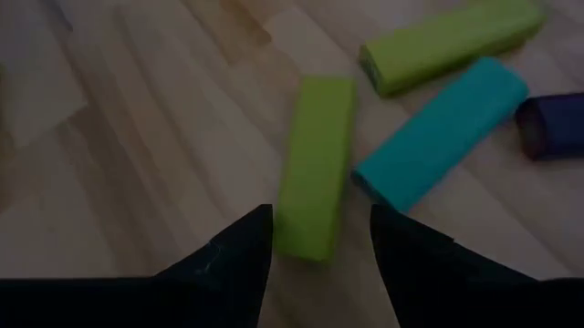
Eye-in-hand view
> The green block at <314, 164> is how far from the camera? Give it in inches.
4.6
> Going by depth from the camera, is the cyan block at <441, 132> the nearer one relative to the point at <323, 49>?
Yes
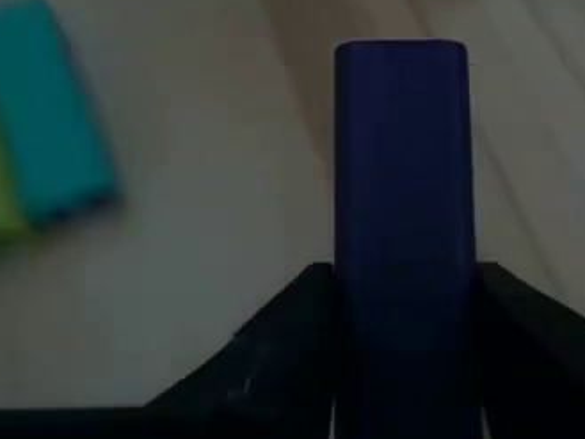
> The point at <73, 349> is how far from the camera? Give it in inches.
6.4
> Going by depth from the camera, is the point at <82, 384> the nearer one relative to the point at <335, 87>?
No
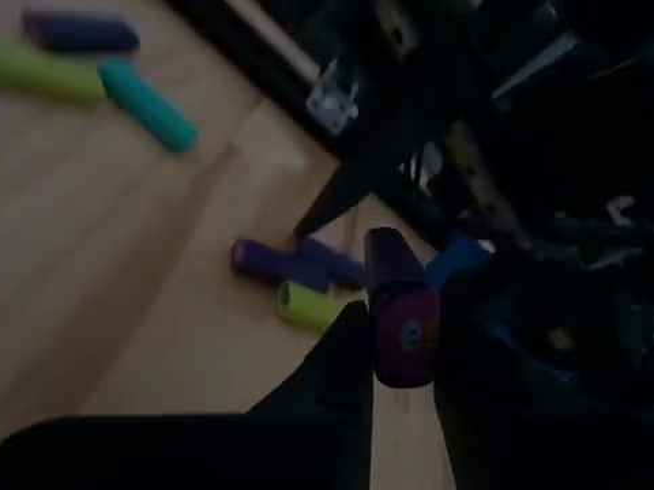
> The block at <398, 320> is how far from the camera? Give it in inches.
3.6
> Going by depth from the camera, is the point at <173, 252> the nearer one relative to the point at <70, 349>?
No
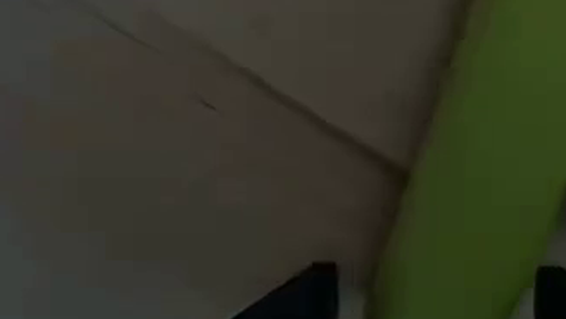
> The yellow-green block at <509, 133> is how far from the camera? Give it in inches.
3.1
